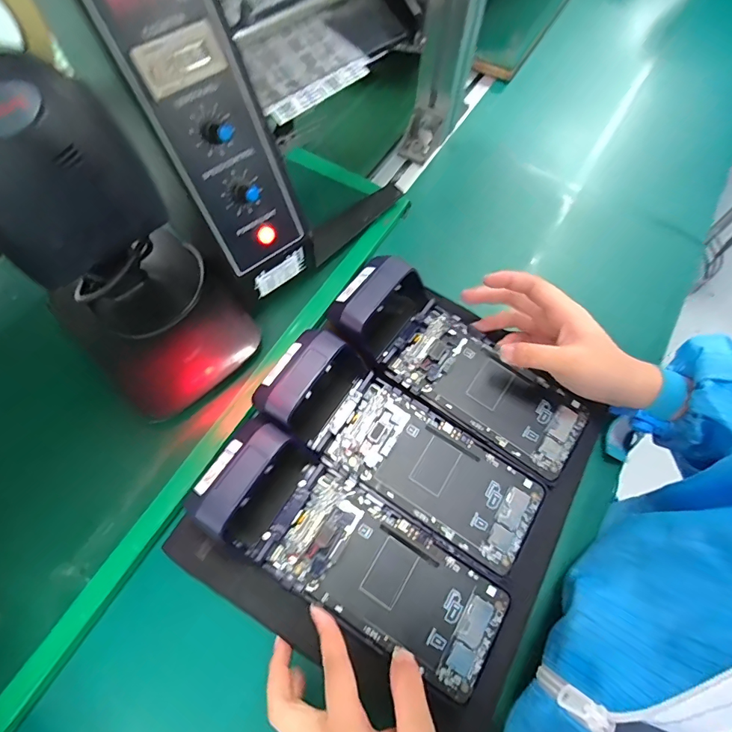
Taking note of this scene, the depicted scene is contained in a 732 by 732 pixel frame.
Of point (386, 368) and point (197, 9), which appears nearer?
point (197, 9)

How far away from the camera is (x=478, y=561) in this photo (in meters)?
0.30

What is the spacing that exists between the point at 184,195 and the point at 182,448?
0.609 feet

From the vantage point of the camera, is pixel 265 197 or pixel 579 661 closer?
pixel 579 661

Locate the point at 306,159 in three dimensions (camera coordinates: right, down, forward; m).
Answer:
(-0.064, -0.225, 0.468)

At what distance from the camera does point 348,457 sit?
0.33 m

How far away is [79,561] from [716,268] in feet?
5.64

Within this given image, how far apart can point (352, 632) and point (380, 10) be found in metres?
0.46

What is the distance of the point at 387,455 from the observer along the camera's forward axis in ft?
1.08

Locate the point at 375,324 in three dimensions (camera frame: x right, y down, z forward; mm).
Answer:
(9, -36, 376)

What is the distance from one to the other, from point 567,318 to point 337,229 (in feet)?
0.81

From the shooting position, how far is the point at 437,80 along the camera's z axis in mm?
438

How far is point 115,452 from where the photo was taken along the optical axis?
32.7cm

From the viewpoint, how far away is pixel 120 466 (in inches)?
12.81

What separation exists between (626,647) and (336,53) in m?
0.41

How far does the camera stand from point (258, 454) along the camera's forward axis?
0.29 meters

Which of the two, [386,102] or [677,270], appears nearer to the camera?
[386,102]

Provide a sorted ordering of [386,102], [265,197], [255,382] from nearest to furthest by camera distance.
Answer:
[265,197] → [255,382] → [386,102]

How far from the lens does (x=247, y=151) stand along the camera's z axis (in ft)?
0.95

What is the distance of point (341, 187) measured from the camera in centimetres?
46.0

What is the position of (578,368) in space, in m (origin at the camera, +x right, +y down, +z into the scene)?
(0.154, 0.002, 0.312)

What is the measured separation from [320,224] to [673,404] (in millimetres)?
373

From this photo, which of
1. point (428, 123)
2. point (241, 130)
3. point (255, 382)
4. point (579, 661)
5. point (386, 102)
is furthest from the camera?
point (386, 102)
